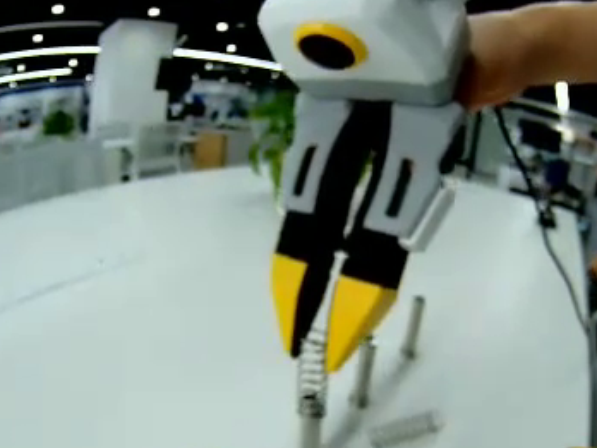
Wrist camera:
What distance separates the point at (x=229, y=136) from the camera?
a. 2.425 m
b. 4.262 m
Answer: b. 4.262 m
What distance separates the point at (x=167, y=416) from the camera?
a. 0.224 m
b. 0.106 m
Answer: a. 0.224 m
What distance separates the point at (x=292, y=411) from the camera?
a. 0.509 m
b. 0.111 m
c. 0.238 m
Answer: c. 0.238 m
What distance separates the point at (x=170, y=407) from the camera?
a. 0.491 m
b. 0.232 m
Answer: b. 0.232 m
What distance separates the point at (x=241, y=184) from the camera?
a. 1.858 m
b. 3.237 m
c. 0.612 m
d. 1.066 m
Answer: d. 1.066 m
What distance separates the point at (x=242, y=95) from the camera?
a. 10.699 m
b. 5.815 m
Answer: b. 5.815 m
